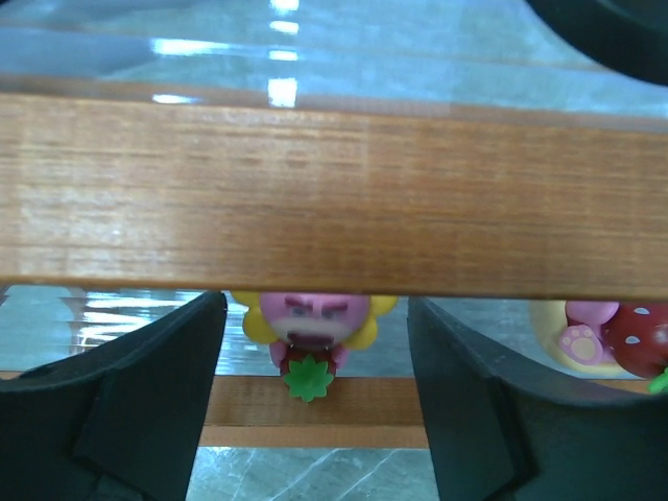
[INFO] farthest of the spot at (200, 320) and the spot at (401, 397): the spot at (401, 397)
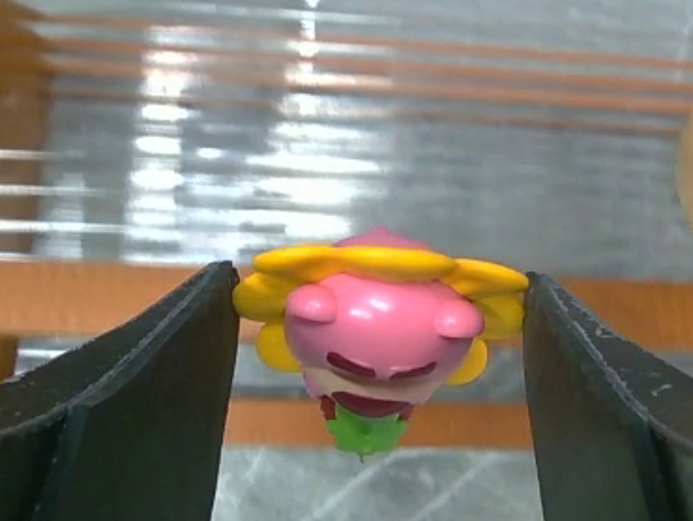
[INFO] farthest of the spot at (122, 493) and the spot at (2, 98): the spot at (2, 98)
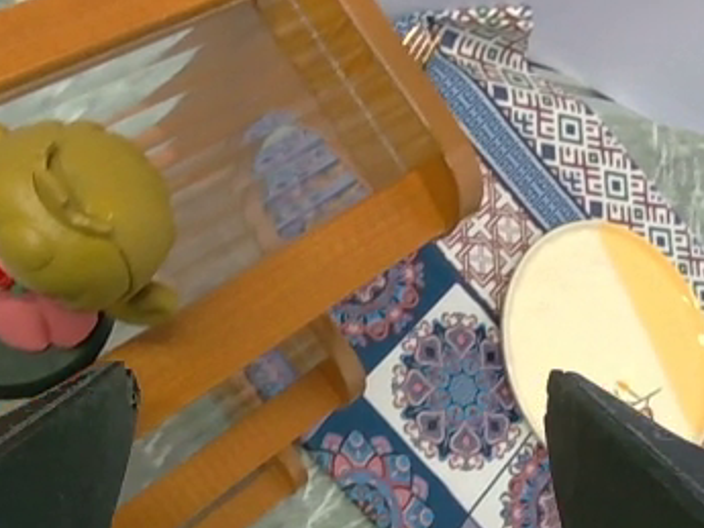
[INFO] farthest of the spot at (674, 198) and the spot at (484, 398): the spot at (674, 198)
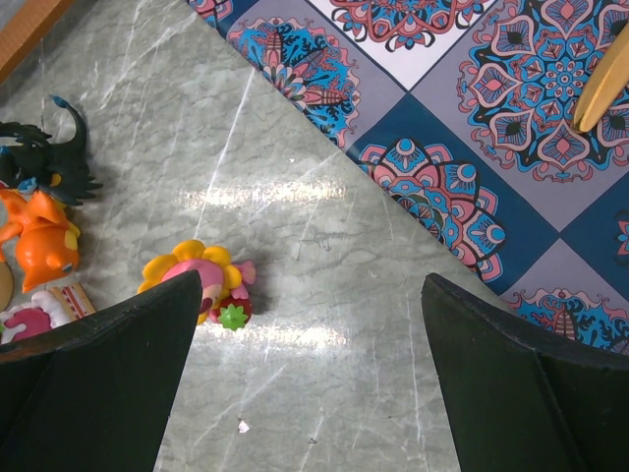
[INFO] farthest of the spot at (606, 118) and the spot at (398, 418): the spot at (398, 418)
